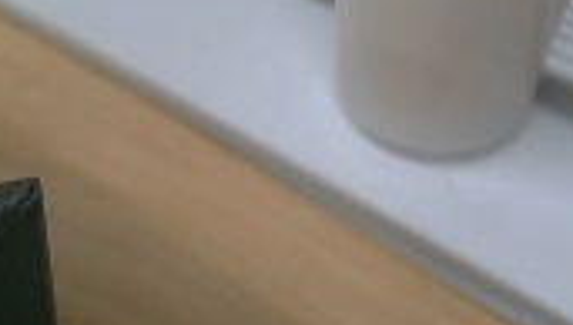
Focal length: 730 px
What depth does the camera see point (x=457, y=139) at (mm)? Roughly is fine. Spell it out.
Two hundred twenty millimetres

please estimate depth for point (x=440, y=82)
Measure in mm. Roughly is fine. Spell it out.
Two hundred one millimetres

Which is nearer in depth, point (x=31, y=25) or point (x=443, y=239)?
Point (x=443, y=239)

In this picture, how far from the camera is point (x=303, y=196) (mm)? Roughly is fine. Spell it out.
Two hundred forty-two millimetres

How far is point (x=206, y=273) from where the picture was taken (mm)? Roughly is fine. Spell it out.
Two hundred twenty-two millimetres

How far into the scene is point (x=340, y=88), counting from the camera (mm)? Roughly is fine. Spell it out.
Two hundred thirty-seven millimetres

